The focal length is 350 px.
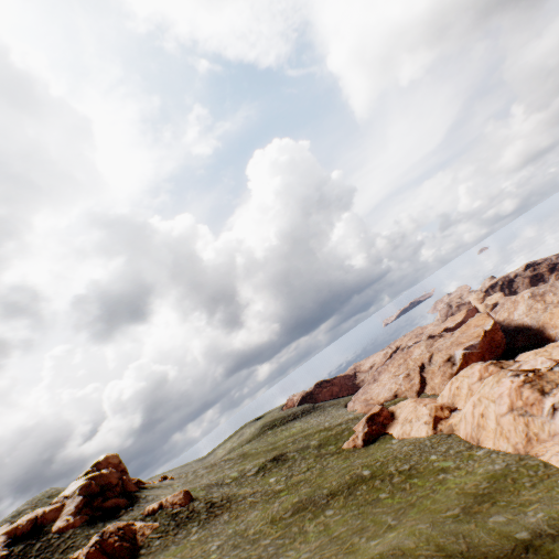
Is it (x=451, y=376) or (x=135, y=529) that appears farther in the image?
(x=451, y=376)

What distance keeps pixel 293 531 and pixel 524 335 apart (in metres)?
71.2

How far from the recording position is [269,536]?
1193 inches

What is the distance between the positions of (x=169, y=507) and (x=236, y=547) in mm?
14811

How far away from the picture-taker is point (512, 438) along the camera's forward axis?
3031cm

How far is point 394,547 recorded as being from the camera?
18.1m

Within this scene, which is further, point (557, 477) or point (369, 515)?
point (369, 515)

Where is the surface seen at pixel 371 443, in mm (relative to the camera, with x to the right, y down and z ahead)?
(13373, 23725, 49237)

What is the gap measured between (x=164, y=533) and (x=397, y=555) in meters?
29.8

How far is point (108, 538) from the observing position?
119 ft

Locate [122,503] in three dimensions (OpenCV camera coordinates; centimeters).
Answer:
(-1889, 2757, 4455)

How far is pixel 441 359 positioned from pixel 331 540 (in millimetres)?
50640

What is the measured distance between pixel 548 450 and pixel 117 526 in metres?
41.8

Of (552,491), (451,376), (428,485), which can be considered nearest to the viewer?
(552,491)

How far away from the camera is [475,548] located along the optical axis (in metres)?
17.0

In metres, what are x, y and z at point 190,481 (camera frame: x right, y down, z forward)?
(-13.96, 32.51, 57.39)

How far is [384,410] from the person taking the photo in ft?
190

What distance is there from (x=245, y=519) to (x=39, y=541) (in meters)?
22.8

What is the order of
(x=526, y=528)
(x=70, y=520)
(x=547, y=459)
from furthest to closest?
(x=70, y=520) → (x=547, y=459) → (x=526, y=528)

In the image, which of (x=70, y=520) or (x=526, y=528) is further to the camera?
(x=70, y=520)

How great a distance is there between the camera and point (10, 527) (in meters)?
41.3

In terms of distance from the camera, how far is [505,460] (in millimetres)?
28176

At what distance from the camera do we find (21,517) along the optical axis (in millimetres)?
43904
